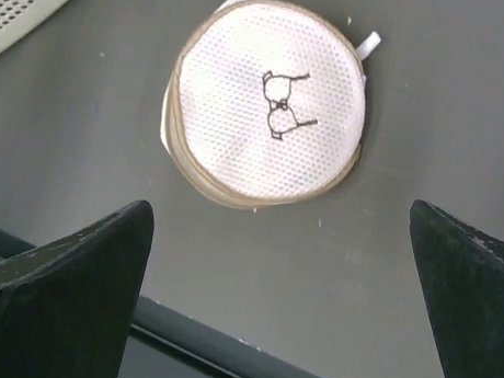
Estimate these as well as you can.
Query: Could you tell me whether the bag at (263,106) would fit into a gap 10 centimetres wide?
(A) No
(B) Yes
Result: (A)
Query: i need the depth for the bag at (263,106)
(A) 67.9 centimetres
(B) 34.2 centimetres
Result: (B)
